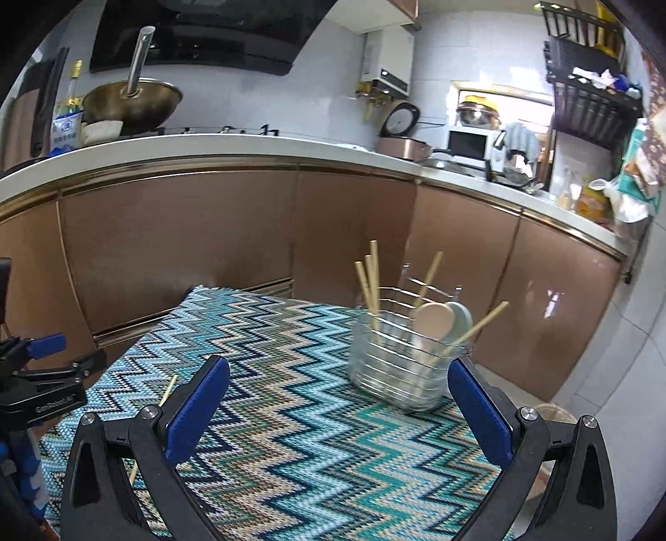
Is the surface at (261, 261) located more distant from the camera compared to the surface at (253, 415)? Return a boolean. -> true
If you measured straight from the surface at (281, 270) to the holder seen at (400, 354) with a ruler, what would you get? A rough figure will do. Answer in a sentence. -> distance from the surface at (281, 270) to the holder seen at (400, 354) is roughly 47 cm
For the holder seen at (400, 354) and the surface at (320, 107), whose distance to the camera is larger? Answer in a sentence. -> Measured from the camera, the farther of the holder seen at (400, 354) and the surface at (320, 107) is the surface at (320, 107).
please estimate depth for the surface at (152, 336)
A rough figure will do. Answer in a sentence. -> The surface at (152, 336) sits 36 cm from the camera.
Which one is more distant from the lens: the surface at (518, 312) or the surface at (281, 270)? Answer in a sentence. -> Checking the surface at (518, 312) against the surface at (281, 270), the farther from the camera turns out to be the surface at (518, 312).
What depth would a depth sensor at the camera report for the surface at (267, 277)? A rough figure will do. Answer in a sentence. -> The estimated depth of the surface at (267, 277) from the camera is 67 cm.
